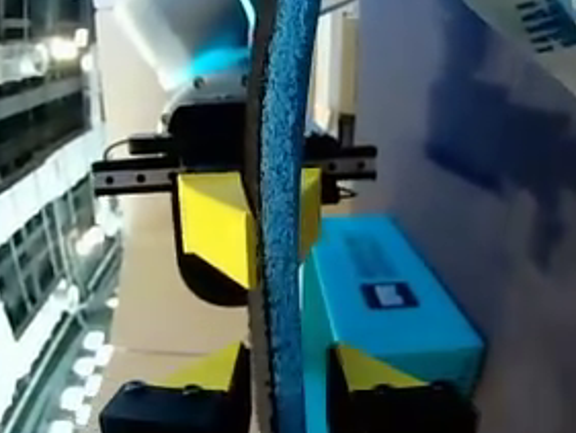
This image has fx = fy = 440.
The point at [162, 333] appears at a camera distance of two hundred forty-three centimetres.
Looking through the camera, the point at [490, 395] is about thirty-five centimetres away.
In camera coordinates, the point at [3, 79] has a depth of four hundred forty-three centimetres.
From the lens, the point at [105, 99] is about two hundred twenty-three centimetres away.
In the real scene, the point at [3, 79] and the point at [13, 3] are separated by one hundred fourteen centimetres, point to point.
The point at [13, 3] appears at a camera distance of four hundred forty-eight centimetres.
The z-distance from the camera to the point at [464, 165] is forty-three centimetres.
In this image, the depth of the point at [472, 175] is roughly forty-one centimetres.
